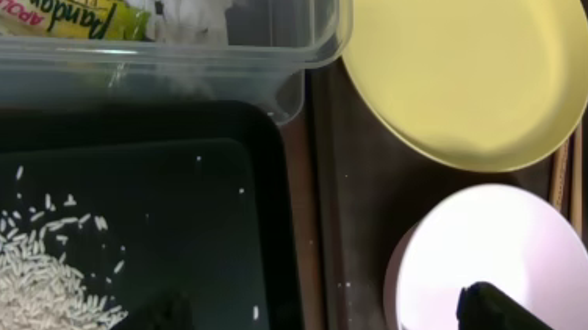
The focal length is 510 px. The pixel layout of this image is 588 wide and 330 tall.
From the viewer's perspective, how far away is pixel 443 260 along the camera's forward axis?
291mm

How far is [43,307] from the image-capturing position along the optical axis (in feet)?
0.818

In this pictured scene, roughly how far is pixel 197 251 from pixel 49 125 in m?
0.095

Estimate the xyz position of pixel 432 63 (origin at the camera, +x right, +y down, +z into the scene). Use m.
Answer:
(0.090, -0.066, 0.320)

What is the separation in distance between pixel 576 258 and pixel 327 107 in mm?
162

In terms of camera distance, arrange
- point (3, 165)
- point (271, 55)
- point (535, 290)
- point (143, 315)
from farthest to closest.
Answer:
1. point (535, 290)
2. point (3, 165)
3. point (271, 55)
4. point (143, 315)

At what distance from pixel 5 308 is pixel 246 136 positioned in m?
0.139

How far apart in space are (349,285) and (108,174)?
143mm

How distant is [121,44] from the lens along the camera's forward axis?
0.181 meters

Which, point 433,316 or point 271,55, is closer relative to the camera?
point 271,55

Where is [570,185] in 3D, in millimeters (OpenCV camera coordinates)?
(185, 14, 330)

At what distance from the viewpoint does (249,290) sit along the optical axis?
10.87 inches

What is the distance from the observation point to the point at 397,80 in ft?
1.024

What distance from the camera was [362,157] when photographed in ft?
0.990

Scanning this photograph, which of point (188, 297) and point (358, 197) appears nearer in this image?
point (188, 297)

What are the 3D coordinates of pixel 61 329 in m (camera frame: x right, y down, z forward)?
(-0.109, 0.077, 0.250)

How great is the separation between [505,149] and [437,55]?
74mm

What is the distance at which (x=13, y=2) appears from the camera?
0.839 ft

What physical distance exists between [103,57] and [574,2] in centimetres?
30.8

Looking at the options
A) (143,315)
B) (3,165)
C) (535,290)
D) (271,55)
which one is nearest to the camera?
(143,315)

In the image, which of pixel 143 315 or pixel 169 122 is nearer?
pixel 143 315

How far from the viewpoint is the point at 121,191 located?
0.269 meters

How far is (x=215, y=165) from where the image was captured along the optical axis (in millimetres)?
282
